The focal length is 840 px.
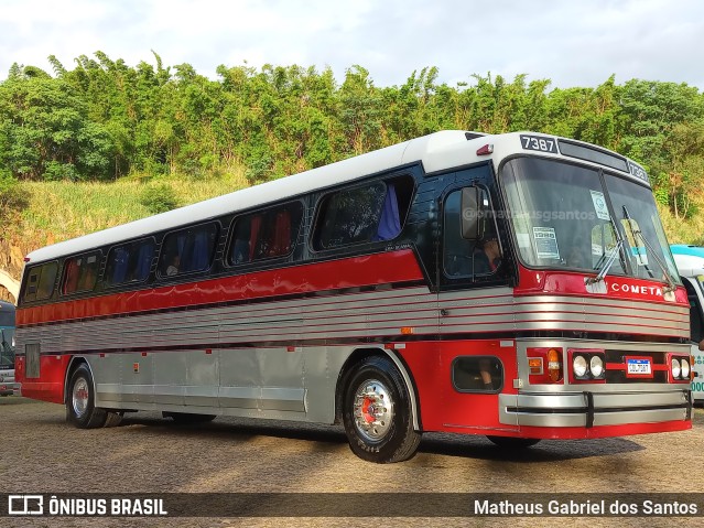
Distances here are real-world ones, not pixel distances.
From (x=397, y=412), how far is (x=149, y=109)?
241ft

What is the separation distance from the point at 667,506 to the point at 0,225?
46.4 meters

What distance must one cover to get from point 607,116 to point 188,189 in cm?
2961

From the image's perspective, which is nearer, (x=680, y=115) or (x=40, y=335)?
(x=40, y=335)

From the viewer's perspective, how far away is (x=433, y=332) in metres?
8.29

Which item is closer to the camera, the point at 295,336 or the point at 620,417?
the point at 620,417

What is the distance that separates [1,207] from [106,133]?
68.7 feet

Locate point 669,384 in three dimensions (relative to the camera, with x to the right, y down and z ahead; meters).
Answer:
(3.09, 1.17, 8.19)

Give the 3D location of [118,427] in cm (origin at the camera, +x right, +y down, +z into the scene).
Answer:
(-412, 288, 1485)

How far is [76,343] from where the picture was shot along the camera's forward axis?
49.6 feet

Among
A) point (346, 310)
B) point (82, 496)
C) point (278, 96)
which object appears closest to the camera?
point (82, 496)

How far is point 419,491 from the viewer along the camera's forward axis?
7.17 meters

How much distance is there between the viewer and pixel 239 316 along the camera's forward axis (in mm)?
11157

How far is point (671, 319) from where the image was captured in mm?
8404

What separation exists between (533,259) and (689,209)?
5497 cm

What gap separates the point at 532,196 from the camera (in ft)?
25.6

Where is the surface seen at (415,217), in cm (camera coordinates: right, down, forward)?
(66, -48, 867)

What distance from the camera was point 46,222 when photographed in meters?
46.8

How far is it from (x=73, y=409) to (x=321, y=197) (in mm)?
7528

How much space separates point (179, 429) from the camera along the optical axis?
547 inches

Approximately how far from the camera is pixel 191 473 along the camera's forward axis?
8.51 meters

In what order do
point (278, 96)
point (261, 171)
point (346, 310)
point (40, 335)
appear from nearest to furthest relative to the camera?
1. point (346, 310)
2. point (40, 335)
3. point (261, 171)
4. point (278, 96)
